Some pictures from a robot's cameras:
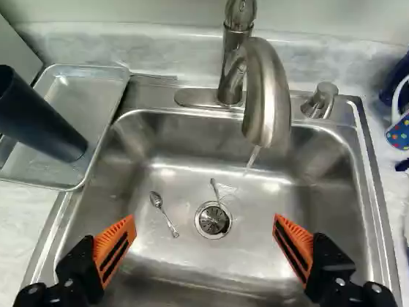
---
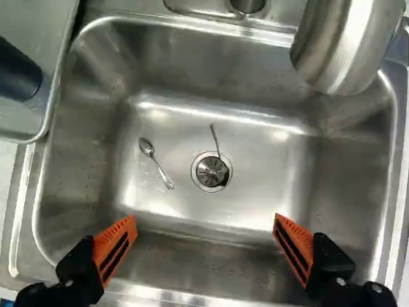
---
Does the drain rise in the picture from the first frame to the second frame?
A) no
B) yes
B)
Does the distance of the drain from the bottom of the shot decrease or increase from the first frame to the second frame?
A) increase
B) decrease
A)
